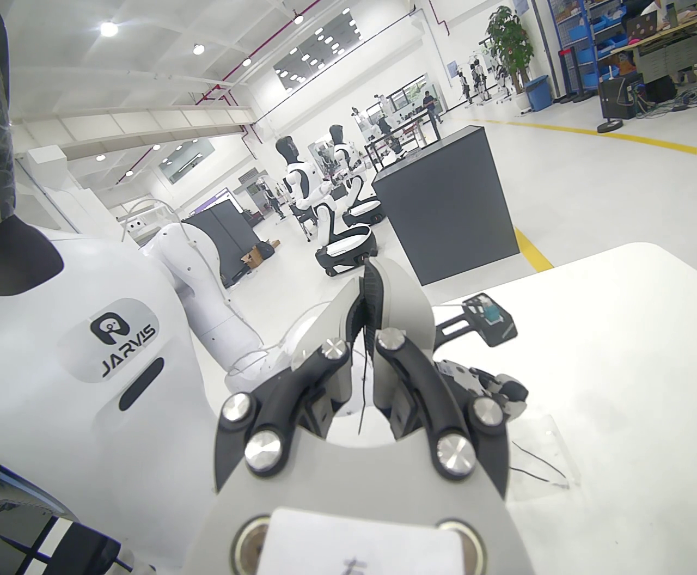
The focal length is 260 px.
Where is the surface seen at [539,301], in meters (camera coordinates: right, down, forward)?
(0.425, 0.068, 0.618)

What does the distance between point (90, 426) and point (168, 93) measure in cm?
640.3

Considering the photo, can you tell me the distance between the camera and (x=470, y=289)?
1.869 meters

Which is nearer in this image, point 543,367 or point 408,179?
point 543,367

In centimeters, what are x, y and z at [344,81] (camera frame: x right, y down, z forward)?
(-35.4, -429.3, 573.0)

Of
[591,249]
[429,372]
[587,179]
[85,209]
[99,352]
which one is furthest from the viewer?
[85,209]

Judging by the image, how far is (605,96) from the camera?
8.990ft

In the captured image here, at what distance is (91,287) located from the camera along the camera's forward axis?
0.262m

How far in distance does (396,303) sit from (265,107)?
748.5 cm

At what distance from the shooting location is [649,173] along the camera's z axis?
1.852m

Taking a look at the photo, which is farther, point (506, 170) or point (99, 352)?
point (506, 170)

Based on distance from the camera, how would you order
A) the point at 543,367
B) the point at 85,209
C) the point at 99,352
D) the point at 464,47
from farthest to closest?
the point at 464,47 > the point at 85,209 > the point at 543,367 > the point at 99,352

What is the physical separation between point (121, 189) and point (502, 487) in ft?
24.731

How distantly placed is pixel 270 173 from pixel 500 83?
5239 mm

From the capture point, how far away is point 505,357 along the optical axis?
1.797 feet

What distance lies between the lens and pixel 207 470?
0.374 m

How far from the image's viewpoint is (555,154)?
2.881 meters

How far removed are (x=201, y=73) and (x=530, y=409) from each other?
21.812 feet

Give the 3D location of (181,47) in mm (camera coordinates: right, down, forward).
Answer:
(-2842, -3560, 3762)

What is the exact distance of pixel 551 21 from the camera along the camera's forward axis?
3780mm

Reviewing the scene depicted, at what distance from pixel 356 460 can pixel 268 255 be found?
4961 mm

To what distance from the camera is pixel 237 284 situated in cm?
442.7

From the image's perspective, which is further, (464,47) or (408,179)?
(464,47)
